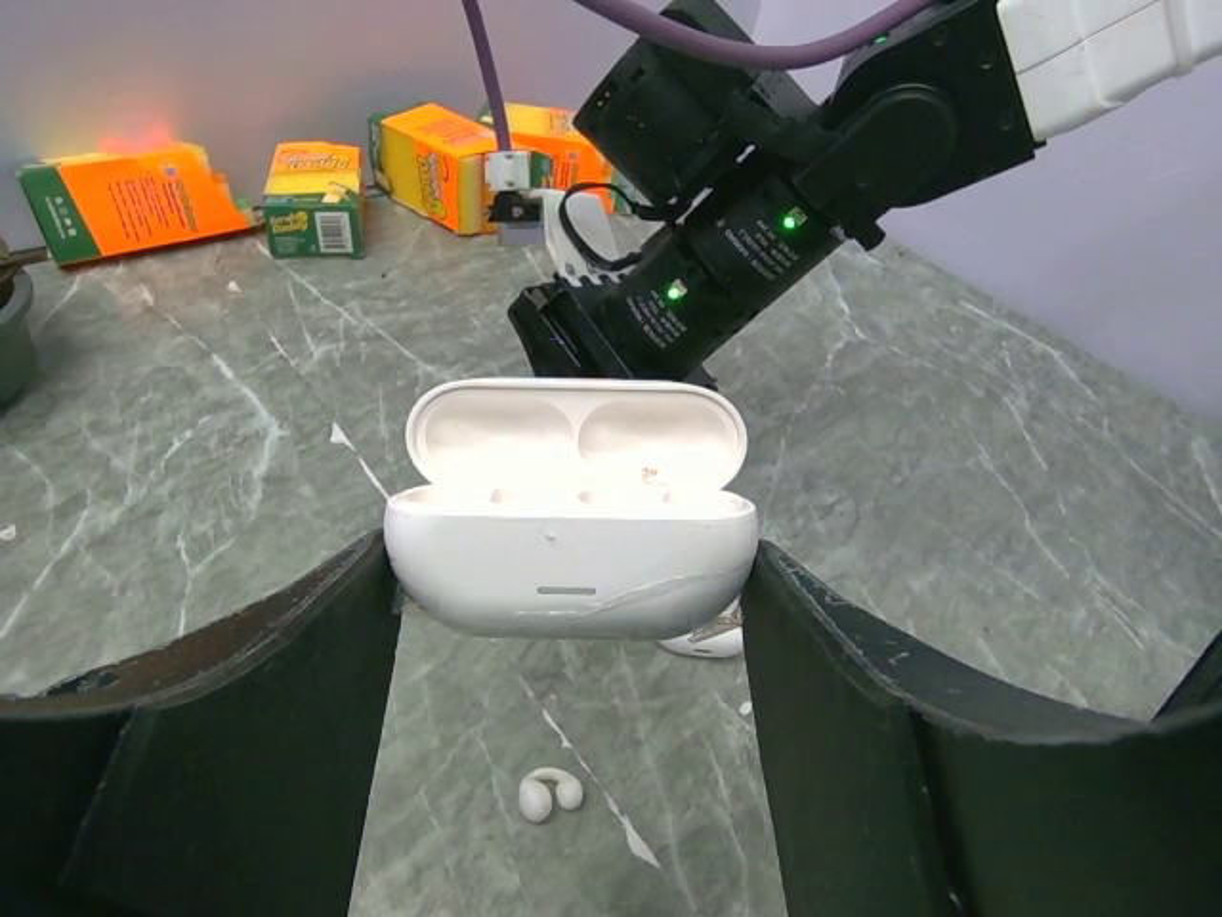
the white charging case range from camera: 126 millimeters
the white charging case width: 64 millimeters
